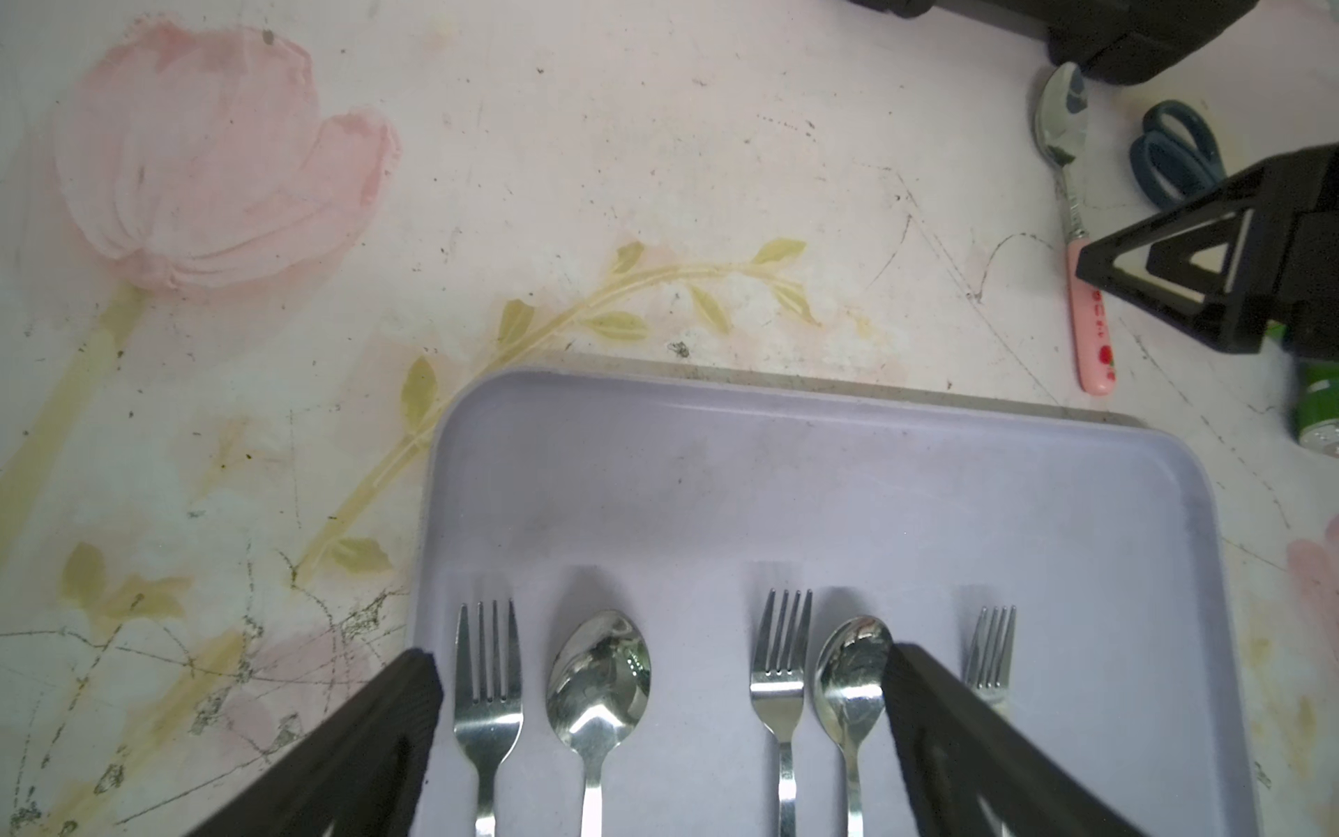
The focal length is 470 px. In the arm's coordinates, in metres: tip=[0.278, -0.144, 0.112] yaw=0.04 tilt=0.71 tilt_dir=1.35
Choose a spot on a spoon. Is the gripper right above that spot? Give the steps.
Spoon: pixel (597, 695)
Where the gripper would land: (611, 598)
Gap right in the image ≈ -0.006 m
Gap up in the image ≈ -0.029 m
Image right, in the arm's axes = (cos(yaw), sin(yaw)) = (cos(0.04), sin(0.04)) = (0.999, 0.040)
Image up, in the arm's axes = (-sin(yaw), cos(yaw)) = (-0.040, 0.999)
Move = gap right · image right + gap up · image up = -0.006 · (0.999, 0.040) + (-0.029) · (-0.040, 0.999) = (-0.005, -0.029) m
Target = tip + move = (0.278, -0.144) + (-0.005, -0.029) = (0.273, -0.173) m
Length of the move = √((-0.005)² + (-0.029)²) = 0.029 m
Lined up (within 0.02 m)? 0.029 ≥ 0.02, so no
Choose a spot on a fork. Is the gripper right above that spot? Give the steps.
Fork: pixel (490, 704)
Where the gripper would land: (611, 598)
Gap right in the image ≈ -0.043 m
Gap up in the image ≈ -0.033 m
Image right, in the arm's axes = (cos(yaw), sin(yaw)) = (cos(0.04), sin(0.04)) = (0.999, 0.040)
Image up, in the arm's axes = (-sin(yaw), cos(yaw)) = (-0.040, 0.999)
Move = gap right · image right + gap up · image up = -0.043 · (0.999, 0.040) + (-0.033) · (-0.040, 0.999) = (-0.042, -0.035) m
Target = tip + move = (0.278, -0.144) + (-0.042, -0.035) = (0.236, -0.179) m
Length of the move = √((-0.042)² + (-0.035)²) = 0.055 m
Lined up (within 0.02 m)? 0.055 ≥ 0.02, so no
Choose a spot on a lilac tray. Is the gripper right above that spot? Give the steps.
Lilac tray: pixel (648, 498)
Where the gripper would land: (611, 598)
Gap right in the image ≈ 0.015 m
Gap up in the image ≈ 0.036 m
Image right, in the arm's axes = (cos(yaw), sin(yaw)) = (cos(0.04), sin(0.04)) = (0.999, 0.040)
Image up, in the arm's axes = (-sin(yaw), cos(yaw)) = (-0.040, 0.999)
Move = gap right · image right + gap up · image up = 0.015 · (0.999, 0.040) + 0.036 · (-0.040, 0.999) = (0.014, 0.037) m
Target = tip + move = (0.278, -0.144) + (0.014, 0.037) = (0.292, -0.107) m
Length of the move = √(0.014² + 0.037²) = 0.040 m
Lined up (within 0.02 m)? 0.040 ≥ 0.02, so no
